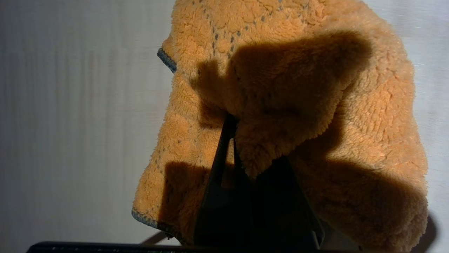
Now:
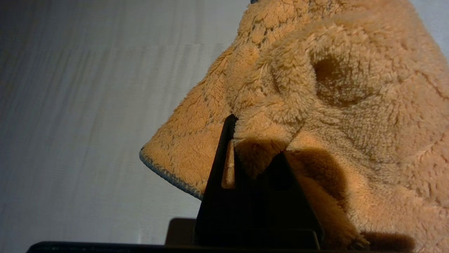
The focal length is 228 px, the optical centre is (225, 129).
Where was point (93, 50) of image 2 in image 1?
[94, 28]
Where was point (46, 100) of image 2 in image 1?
[54, 101]
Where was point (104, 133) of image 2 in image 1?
[142, 147]
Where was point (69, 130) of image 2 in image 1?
[97, 141]
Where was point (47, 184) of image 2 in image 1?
[92, 198]
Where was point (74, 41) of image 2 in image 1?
[60, 13]
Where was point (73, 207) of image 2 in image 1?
[128, 223]
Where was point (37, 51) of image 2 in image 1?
[13, 27]
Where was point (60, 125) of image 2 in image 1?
[84, 135]
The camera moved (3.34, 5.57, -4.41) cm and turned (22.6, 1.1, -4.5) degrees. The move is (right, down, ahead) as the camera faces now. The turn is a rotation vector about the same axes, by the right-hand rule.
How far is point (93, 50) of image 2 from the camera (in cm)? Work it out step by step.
In image 1: (94, 28)
Lens distortion: small
Corrected for the turn = (94, 28) rotated by (-22.6, -1.1, 4.5) degrees = (105, 114)
Parallax in y = 114 - 50 = 64 px
Pixels from centre = 114 - 129 = -15 px
Depth = (focal length * move down - pixels from centre * move ahead) / parallax = (228 * 5.57 - (-15) * (-4.41)) / 64 = (1269.96 - 66.15) / 64 = 1203.81 / 64 = 18.8 cm
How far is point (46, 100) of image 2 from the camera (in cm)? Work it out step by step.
In image 1: (54, 101)
Lens distortion: small
Corrected for the turn = (54, 101) rotated by (-22.6, -1.1, 4.5) degrees = (43, 178)
Parallax in y = 178 - 100 = 78 px
Pixels from centre = 178 - 129 = 49 px
Depth = (focal length * move down - pixels from centre * move ahead) / parallax = (228 * 5.57 - 49 * (-4.41)) / 78 = (1269.96 - (-216.09)) / 78 = 1486.05 / 78 = 19.1 cm
